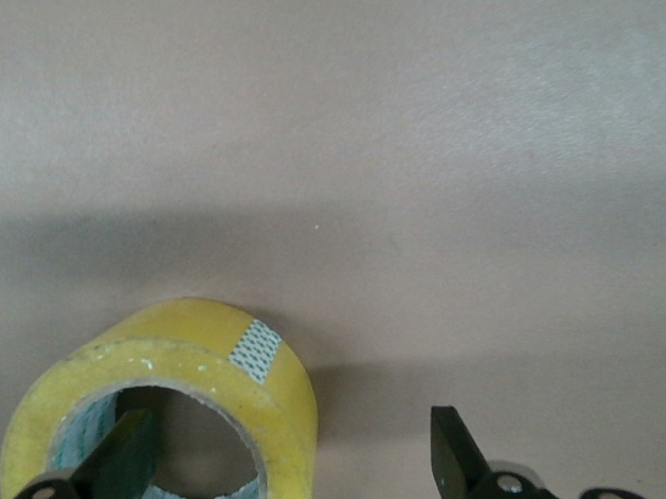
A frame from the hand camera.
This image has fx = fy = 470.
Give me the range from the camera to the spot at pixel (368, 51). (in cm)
18.2 cm
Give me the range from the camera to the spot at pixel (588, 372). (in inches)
7.8 in
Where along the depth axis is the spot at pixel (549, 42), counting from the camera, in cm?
18.0 cm
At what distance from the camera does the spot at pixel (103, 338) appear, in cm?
16.1 cm
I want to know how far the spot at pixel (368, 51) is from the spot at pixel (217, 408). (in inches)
5.6 in
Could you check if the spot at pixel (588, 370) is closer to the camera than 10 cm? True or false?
false
